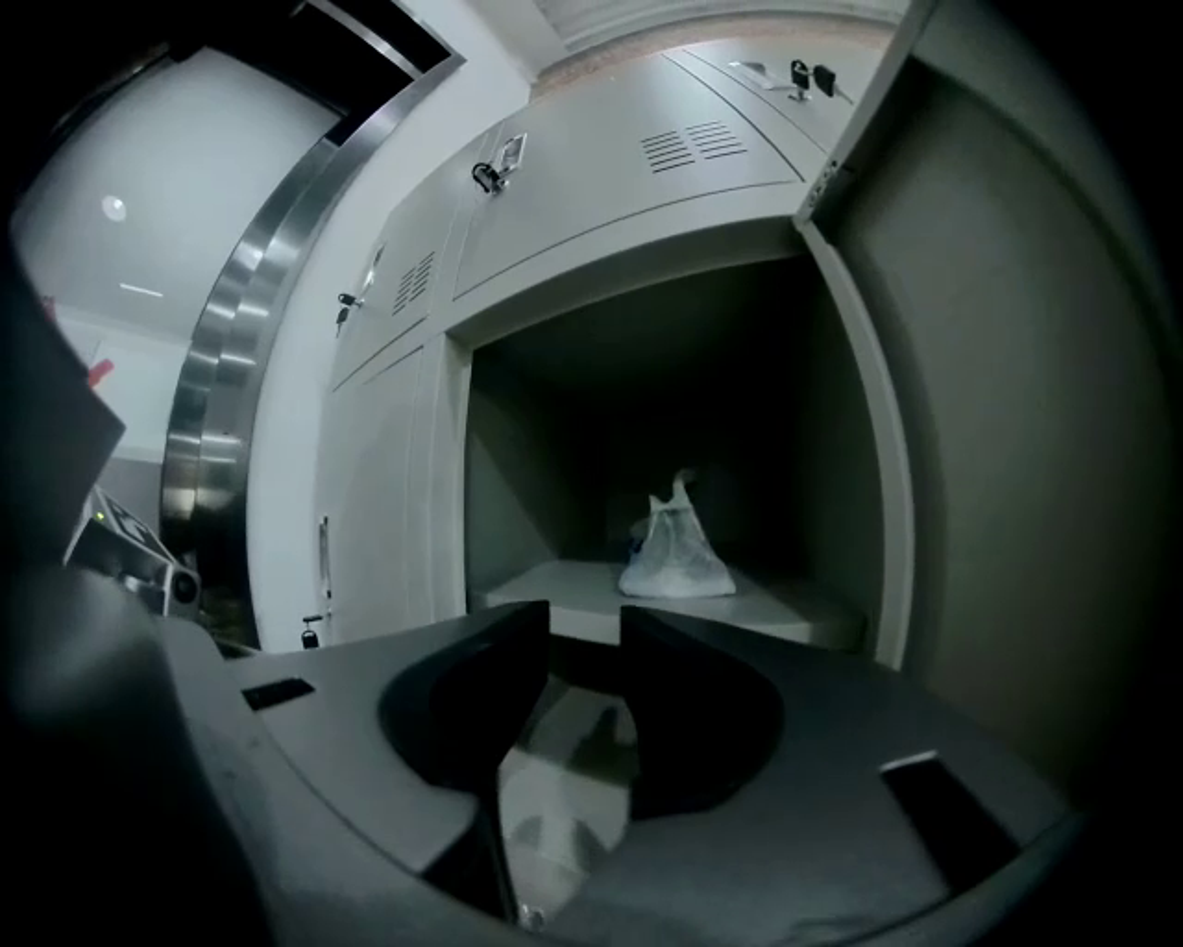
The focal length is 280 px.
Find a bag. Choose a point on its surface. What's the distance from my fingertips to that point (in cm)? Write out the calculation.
Where the fingertips would meet: pixel (571, 602), depth ≈ 10.7 cm
Bag: pixel (675, 563), depth ≈ 19.8 cm
Ahead = object depth − fingertip depth = 19.8 − 10.7 = 9.1 cm
Right of the fingertips ≈ 7.2 cm
Down from the fingertips ≈ 1.6 cm
Distance = √(ahead² + right² + down²) = √(9.1² + 7.2² + 1.6²) = 11.7 cm
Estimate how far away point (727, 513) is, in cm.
44.9
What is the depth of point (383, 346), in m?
0.249
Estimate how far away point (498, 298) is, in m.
0.173
